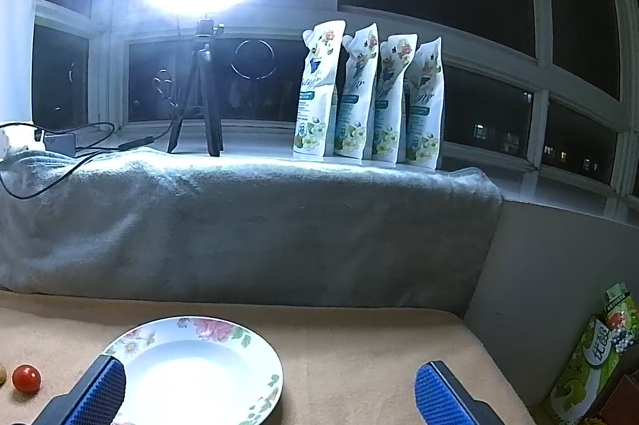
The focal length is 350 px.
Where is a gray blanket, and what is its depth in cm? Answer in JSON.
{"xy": [146, 224], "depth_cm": 37.8}
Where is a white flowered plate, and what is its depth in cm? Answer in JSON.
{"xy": [203, 381], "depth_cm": 32.8}
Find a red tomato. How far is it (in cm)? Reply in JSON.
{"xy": [26, 378], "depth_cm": 27.9}
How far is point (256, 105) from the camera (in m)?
1.104
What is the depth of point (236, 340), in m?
0.365
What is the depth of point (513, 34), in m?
0.848
